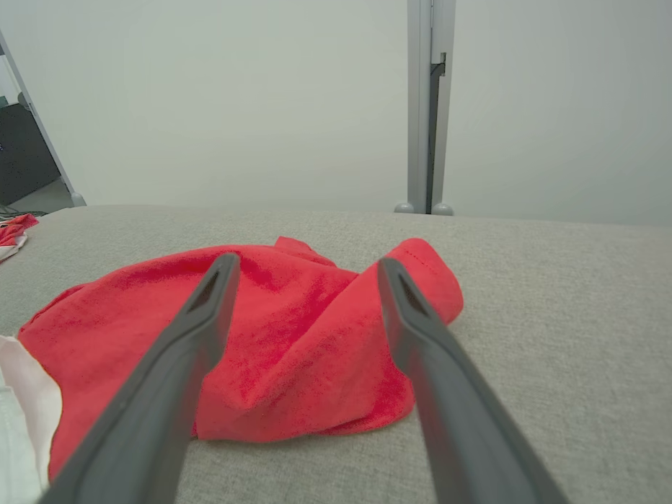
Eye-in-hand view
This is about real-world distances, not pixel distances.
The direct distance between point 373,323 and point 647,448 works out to 0.139 meters.
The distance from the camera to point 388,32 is 0.551 meters.
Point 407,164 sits 0.656 meters from the camera.
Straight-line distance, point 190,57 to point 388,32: 0.385 meters.
